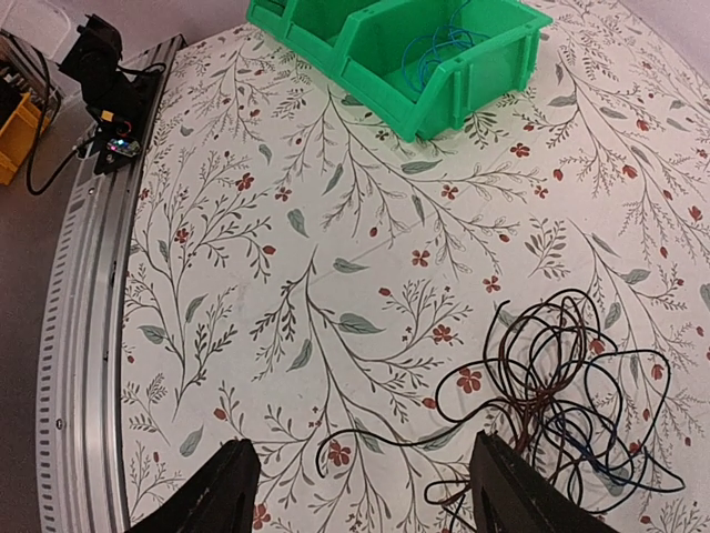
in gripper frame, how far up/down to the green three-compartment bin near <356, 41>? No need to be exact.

It's 14 cm up.

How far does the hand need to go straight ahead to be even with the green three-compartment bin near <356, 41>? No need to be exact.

It's 31 cm.

